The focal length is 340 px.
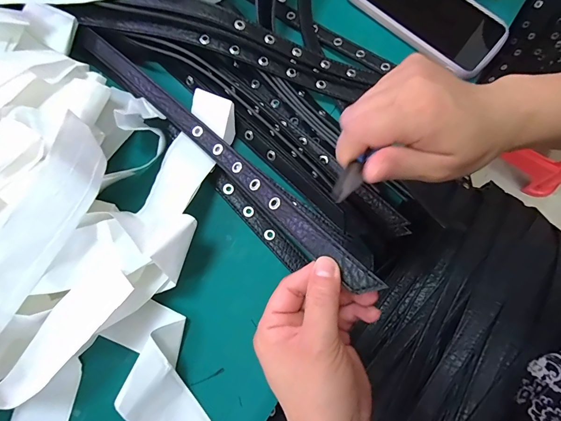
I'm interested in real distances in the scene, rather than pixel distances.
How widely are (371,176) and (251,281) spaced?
167mm

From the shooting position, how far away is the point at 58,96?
288mm

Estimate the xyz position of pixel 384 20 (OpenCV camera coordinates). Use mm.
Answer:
(112, -205, 372)

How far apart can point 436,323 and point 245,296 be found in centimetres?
19.9

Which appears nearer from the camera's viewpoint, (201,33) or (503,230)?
(201,33)

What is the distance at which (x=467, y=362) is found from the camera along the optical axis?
322mm

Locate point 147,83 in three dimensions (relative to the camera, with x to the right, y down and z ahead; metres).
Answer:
(-0.131, -0.126, 0.341)

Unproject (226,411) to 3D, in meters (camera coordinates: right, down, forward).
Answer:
(-0.046, 0.172, 0.294)

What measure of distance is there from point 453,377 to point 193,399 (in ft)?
0.773

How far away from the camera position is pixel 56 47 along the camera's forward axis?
0.338 metres

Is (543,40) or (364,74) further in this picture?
(543,40)

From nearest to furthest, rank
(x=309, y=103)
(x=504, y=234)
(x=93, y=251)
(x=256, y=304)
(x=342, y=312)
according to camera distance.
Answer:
(x=342, y=312) → (x=93, y=251) → (x=256, y=304) → (x=309, y=103) → (x=504, y=234)

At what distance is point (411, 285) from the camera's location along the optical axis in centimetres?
40.5

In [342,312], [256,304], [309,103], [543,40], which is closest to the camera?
[342,312]

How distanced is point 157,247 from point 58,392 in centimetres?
16.2

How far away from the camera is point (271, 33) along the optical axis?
0.336 m

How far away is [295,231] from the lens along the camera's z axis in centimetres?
23.7

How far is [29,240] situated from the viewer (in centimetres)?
23.4

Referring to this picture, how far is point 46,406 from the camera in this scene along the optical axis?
28.6 cm

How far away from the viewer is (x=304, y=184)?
322 millimetres

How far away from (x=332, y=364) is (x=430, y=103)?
157 mm

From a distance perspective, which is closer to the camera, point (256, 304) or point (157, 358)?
point (157, 358)

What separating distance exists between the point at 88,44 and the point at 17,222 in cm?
21.8
